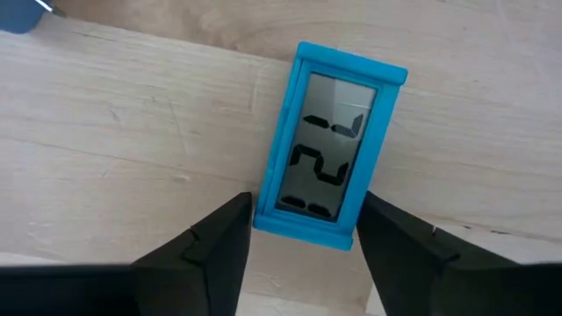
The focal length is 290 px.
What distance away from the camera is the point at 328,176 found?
95mm

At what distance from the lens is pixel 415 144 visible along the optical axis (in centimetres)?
10.6

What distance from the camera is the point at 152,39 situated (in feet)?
0.325

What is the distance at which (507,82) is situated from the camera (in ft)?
0.334

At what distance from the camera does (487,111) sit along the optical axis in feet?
0.340

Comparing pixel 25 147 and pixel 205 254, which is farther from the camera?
pixel 25 147

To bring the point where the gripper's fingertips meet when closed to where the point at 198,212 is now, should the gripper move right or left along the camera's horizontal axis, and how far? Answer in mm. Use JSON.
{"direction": "left", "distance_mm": 42}

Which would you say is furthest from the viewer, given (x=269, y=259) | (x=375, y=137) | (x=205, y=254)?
(x=269, y=259)

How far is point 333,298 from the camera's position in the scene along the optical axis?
118mm

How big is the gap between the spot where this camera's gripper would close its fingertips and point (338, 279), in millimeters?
35

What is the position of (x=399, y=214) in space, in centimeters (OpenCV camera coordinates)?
(3.5, 1.7, 8.3)

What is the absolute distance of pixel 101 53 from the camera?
100mm

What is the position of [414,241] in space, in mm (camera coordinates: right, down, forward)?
(32, 20, 68)

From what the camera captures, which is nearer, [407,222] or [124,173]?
[407,222]

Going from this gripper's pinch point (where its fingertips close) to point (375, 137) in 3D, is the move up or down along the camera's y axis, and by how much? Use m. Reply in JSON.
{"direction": "up", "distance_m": 0.025}

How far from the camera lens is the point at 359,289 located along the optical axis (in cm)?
11.7

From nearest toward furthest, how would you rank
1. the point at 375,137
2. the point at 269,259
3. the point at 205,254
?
1. the point at 205,254
2. the point at 375,137
3. the point at 269,259

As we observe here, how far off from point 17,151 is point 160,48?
67 millimetres

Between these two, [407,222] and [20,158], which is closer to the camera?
[407,222]

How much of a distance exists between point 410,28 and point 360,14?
18 mm

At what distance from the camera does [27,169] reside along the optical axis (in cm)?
10.7

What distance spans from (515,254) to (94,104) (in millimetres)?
173

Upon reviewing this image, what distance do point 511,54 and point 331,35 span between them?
0.211ft

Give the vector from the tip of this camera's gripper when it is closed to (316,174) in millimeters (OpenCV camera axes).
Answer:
(2, -13, -14)

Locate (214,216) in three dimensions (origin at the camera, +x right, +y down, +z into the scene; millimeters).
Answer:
(-19, 17, 83)

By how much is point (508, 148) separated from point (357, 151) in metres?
0.062

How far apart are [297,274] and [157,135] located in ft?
0.252
